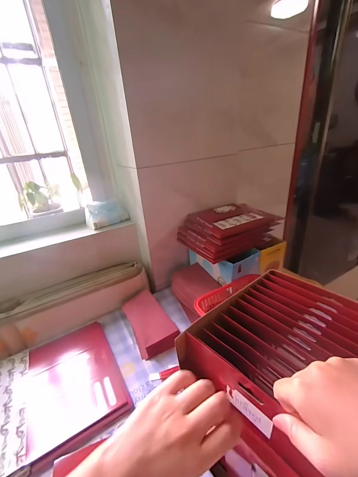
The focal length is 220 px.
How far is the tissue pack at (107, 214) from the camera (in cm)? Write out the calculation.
Edge pixels: (86, 222), (127, 211)
True span ≈ 14.6 cm
Apparent span = √((127 − 86)² + (222 − 211)²) = 42 px
Depth = focal length × true span ÷ apparent span = 220 × 14.6 ÷ 42 = 76.5 cm
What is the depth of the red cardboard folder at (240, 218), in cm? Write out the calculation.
Edge pixels: (186, 216), (282, 218)
True span ≈ 29.6 cm
Apparent span = √((282 − 186)² + (218 − 216)²) = 96 px
Depth = focal length × true span ÷ apparent span = 220 × 29.6 ÷ 96 = 67.8 cm
